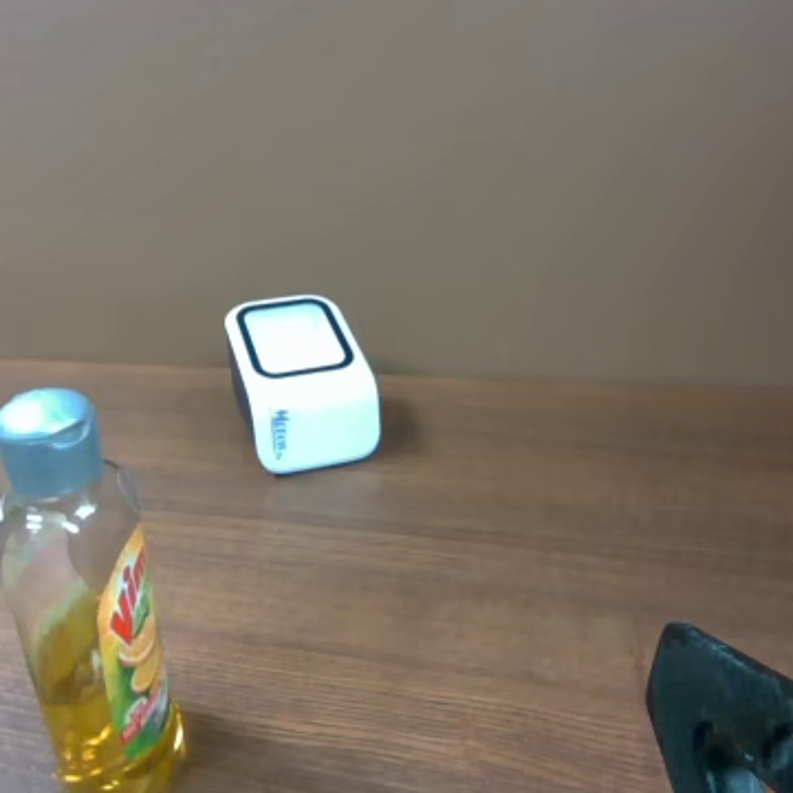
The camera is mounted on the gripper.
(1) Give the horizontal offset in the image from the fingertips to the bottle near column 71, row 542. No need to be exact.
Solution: Left: 7 cm.
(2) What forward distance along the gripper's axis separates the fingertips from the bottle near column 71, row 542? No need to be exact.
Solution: 11 cm.
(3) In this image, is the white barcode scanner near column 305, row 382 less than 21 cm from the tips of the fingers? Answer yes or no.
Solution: No.
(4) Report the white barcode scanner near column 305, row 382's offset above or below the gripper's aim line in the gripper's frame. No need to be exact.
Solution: Down: 12 cm.
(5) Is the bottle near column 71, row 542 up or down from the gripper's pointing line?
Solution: Down.
